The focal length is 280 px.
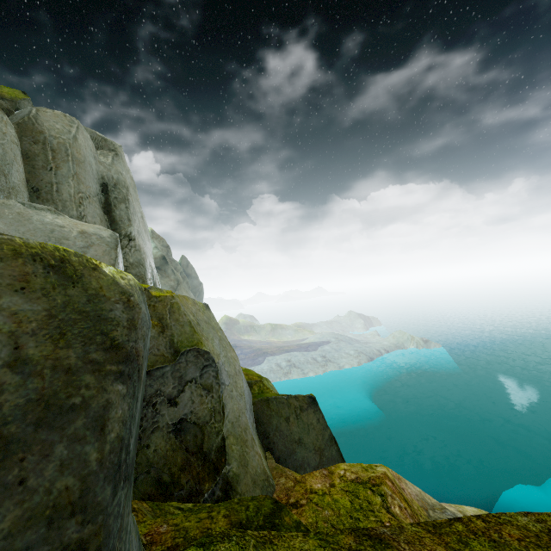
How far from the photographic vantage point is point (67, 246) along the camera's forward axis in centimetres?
461

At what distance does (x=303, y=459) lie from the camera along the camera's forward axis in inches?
436

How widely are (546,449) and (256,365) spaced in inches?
1756

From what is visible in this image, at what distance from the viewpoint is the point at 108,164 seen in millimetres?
12594

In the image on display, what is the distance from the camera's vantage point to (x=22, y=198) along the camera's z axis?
732 cm

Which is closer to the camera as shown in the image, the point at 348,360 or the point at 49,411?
the point at 49,411

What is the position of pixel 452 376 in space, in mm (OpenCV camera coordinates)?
(36404, 20815, 56688)

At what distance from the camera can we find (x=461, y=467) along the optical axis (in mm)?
36500

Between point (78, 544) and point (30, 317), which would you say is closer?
point (78, 544)

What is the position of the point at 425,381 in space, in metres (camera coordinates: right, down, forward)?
(31.88, 22.57, 58.47)

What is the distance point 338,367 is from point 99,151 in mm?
51531

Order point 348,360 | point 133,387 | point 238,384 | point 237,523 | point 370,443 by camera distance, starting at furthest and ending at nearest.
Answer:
point 348,360
point 370,443
point 238,384
point 237,523
point 133,387

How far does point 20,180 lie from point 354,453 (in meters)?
44.1

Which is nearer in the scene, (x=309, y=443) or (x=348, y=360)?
(x=309, y=443)

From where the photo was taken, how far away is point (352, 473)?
8.78 m

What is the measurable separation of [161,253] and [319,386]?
4150 cm

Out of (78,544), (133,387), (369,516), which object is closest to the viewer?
(78,544)

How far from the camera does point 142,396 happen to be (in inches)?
52.7

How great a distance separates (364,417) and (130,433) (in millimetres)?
46235

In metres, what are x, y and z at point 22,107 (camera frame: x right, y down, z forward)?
(-12.52, -8.34, 13.65)

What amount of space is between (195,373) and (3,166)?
7.20 m

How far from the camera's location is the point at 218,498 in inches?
281

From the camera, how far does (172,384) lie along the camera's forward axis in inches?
319
